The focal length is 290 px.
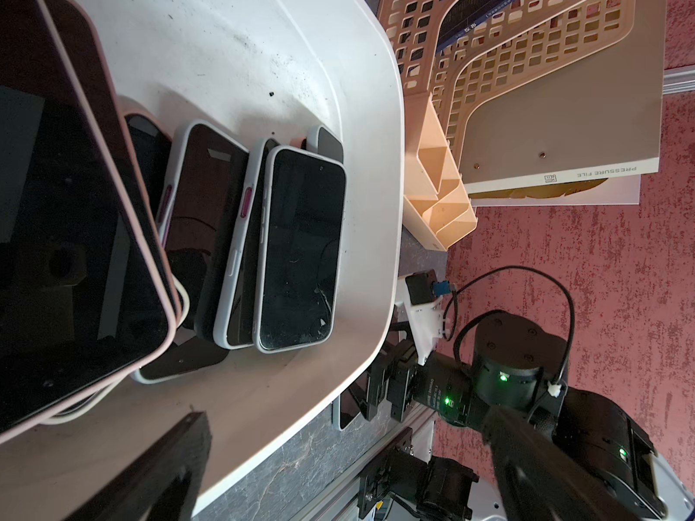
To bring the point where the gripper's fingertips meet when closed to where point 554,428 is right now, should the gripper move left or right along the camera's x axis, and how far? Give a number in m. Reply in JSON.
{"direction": "right", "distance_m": 0.173}

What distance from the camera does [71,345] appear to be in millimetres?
111

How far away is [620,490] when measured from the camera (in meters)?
0.217

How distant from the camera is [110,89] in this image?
0.439 feet

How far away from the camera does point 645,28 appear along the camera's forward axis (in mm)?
352

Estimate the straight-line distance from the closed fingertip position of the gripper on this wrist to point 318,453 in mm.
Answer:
316

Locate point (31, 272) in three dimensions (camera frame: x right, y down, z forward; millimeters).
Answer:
(-112, 4, 104)

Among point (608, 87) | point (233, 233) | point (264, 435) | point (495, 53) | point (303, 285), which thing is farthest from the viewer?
point (495, 53)

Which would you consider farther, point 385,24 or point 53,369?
point 385,24

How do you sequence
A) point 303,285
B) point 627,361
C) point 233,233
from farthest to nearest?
point 627,361
point 303,285
point 233,233

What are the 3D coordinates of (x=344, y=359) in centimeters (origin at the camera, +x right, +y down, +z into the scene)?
(-0.3, 8.4, 26.4)

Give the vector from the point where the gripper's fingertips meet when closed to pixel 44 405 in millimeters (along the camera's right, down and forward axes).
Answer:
(-110, -1, 10)

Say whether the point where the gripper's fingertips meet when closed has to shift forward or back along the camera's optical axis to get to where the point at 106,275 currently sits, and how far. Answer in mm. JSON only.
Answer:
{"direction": "forward", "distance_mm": 24}

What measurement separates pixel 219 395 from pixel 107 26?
210 millimetres

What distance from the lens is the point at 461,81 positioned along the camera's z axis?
0.466m

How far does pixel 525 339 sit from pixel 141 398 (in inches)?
11.28

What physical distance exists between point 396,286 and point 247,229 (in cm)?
18.4

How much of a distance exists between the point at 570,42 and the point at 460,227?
0.940 ft

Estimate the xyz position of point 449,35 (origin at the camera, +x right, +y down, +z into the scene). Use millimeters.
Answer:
(123, -253, 347)

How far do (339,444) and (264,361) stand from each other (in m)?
0.228

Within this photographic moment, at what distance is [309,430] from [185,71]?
338mm

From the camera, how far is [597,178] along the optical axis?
1.174 feet

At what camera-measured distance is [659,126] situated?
1.044 ft

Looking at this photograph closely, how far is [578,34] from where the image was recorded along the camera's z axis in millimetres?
389

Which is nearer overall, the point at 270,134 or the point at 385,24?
the point at 270,134

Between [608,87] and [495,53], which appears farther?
[495,53]

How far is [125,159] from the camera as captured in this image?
13.6cm
